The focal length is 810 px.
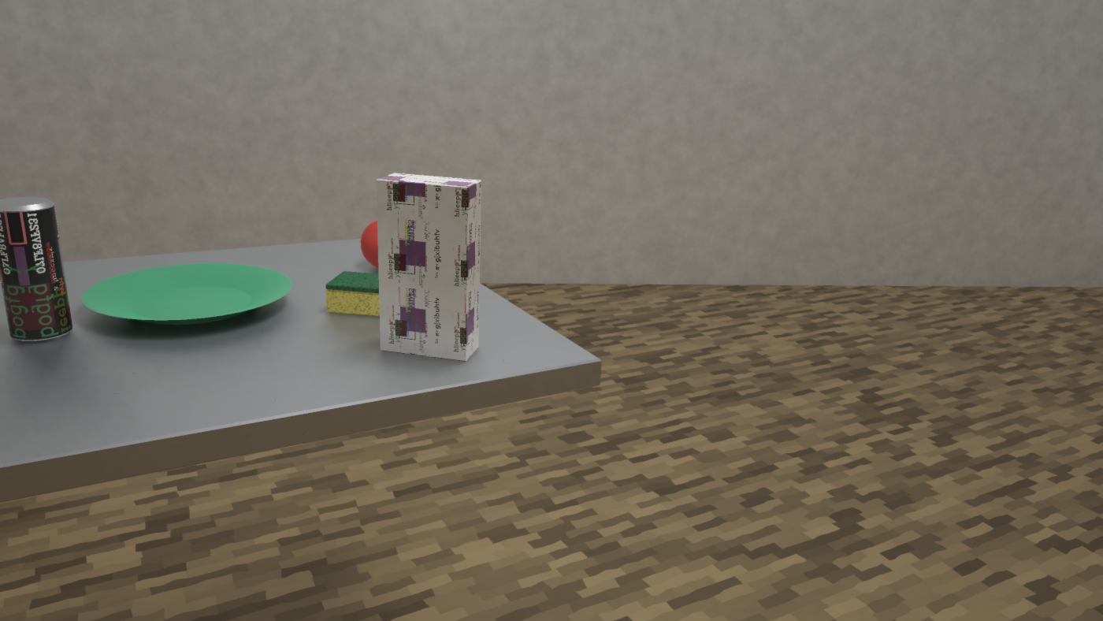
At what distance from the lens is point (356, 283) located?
0.907 meters

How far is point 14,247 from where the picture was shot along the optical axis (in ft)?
2.468

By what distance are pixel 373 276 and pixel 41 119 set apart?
9.485 ft

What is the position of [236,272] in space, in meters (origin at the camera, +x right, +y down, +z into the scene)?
(-0.383, -0.046, 0.991)

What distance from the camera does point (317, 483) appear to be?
1933 mm

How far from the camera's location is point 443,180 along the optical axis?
762 mm

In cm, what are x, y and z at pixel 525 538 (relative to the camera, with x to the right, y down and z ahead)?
(-5.5, 49.2, 175.8)

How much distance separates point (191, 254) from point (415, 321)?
0.489 meters

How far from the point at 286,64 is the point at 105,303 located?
255.7cm

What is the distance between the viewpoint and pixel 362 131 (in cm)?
329.1

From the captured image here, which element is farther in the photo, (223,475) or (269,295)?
(223,475)

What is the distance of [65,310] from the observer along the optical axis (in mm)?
799

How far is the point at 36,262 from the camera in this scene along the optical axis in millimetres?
764

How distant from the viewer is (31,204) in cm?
75.5

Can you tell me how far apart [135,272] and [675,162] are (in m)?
2.802

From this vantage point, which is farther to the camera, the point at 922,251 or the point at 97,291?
the point at 922,251

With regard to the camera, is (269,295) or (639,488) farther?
(639,488)
